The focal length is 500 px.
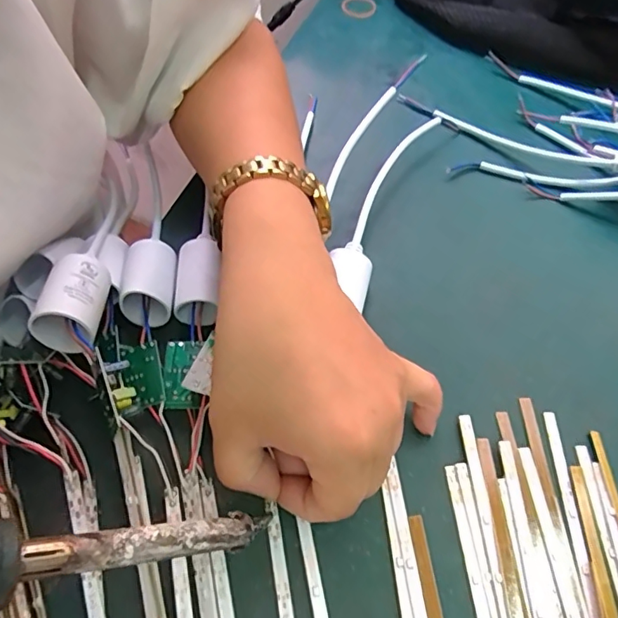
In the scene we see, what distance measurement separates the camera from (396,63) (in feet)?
1.411

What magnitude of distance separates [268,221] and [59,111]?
112 mm

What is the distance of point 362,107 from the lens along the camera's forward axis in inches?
16.55

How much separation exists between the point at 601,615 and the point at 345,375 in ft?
0.539

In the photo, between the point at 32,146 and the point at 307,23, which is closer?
the point at 32,146

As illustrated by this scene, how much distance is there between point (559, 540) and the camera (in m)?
0.234

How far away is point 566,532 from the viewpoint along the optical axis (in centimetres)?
23.7

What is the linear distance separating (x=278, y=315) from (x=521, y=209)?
0.768 ft

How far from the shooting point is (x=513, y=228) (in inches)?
13.43

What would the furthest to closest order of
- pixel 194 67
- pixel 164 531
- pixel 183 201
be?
1. pixel 183 201
2. pixel 194 67
3. pixel 164 531

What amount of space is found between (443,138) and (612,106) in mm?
134

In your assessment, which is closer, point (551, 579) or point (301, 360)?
point (301, 360)

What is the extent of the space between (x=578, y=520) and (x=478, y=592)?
6.3 centimetres

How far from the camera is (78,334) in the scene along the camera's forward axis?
9.17 inches

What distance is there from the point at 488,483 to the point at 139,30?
0.290m

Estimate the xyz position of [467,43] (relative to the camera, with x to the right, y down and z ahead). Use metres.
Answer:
(0.136, -0.226, 0.437)

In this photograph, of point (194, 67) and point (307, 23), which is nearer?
point (194, 67)

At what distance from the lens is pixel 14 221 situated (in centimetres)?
23.4

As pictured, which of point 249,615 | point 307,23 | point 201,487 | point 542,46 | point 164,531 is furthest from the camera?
point 307,23

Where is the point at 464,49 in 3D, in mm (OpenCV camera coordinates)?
(133, -221, 437)

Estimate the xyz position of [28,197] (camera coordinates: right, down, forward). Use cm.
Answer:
(-12.9, -5.1, 23.8)

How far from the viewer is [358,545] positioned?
0.763 ft

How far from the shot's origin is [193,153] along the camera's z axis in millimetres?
316
